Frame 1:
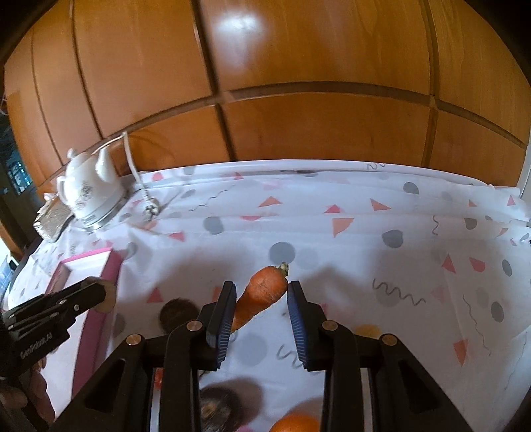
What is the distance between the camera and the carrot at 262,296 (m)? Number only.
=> 0.110
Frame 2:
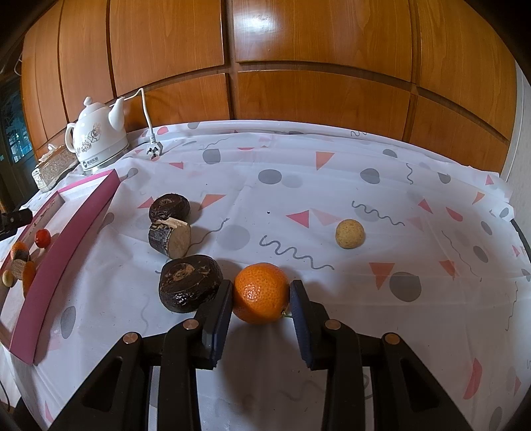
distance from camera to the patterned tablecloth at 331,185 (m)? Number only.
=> 0.245
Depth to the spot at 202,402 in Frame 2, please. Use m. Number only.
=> 0.082
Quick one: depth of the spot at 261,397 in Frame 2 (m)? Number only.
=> 0.087
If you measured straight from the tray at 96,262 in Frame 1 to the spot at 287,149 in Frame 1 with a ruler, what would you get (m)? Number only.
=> 0.394
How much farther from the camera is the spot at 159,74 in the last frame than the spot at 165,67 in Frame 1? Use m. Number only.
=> 0.085
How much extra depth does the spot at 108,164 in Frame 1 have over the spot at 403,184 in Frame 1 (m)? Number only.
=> 0.068
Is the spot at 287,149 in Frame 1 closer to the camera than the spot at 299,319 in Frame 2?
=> Nope.
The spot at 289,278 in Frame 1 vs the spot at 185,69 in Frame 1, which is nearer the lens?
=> spot at 289,278 in Frame 1
